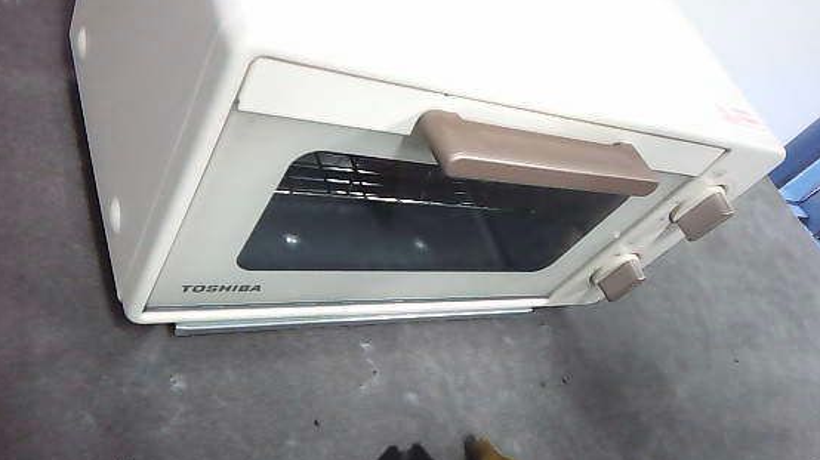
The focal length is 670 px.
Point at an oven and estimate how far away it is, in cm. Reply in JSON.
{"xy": [410, 141], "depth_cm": 28.5}
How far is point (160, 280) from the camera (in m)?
0.315
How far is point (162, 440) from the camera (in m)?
0.339
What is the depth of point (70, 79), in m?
0.440
